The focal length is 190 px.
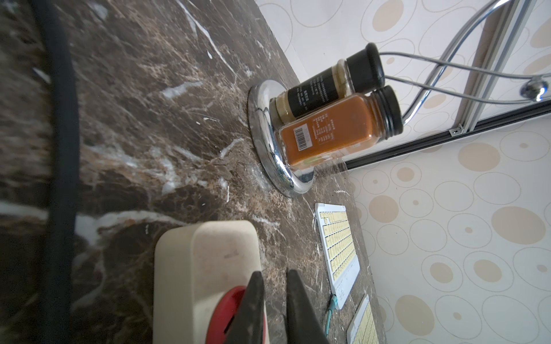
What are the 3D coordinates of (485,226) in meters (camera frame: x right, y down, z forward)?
(0.685, 0.164, 0.618)

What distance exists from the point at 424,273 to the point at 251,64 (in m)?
0.818

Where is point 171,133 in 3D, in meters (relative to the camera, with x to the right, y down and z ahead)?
(-0.063, -0.022, 0.119)

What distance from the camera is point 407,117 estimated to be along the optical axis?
0.195 meters

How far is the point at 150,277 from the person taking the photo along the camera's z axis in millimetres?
89

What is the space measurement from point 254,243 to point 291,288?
0.127 feet

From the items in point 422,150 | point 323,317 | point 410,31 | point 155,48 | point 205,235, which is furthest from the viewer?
point 422,150

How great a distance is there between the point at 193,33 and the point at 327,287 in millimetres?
325

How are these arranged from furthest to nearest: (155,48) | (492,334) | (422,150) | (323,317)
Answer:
(422,150) → (492,334) → (323,317) → (155,48)

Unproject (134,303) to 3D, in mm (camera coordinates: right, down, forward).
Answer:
(-59, 52, 81)

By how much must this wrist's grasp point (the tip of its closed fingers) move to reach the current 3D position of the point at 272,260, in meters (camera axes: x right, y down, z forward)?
(-0.001, 0.026, 0.081)

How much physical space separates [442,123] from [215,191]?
0.892 m

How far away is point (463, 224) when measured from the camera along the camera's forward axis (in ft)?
2.121

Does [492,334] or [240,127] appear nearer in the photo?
[240,127]

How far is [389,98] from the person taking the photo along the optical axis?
15.8 centimetres

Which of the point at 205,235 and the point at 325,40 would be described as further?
the point at 325,40

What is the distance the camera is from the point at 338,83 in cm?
18.7

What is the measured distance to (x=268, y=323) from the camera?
0.150 metres

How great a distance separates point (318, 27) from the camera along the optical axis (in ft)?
1.349

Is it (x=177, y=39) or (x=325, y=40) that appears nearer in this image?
(x=177, y=39)

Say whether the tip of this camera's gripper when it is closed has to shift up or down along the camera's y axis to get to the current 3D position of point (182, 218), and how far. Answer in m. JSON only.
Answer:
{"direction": "up", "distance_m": 0.025}

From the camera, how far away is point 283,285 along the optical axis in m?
0.182

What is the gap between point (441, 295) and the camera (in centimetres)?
61.7

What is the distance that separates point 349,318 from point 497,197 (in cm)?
69.0

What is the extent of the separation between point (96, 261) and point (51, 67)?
0.072 m

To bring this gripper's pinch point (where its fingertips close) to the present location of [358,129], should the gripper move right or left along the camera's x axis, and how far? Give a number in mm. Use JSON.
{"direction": "right", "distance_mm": 74}

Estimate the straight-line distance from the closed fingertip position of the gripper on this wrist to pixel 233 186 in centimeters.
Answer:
7.9
